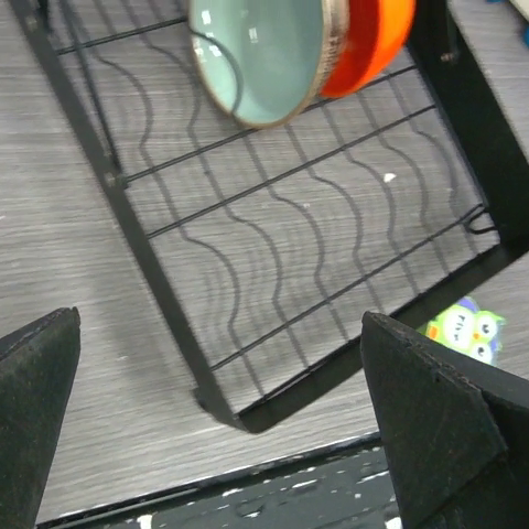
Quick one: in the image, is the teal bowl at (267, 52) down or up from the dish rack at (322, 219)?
Up
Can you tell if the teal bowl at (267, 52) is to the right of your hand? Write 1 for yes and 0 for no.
1
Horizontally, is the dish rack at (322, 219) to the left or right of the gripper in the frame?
Right
